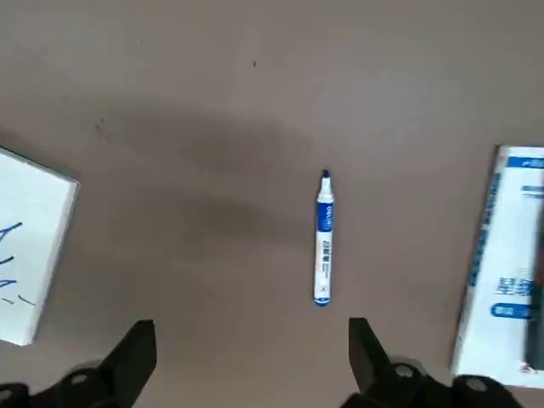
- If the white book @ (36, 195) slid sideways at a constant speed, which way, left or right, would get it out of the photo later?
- Right
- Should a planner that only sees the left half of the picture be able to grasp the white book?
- Yes
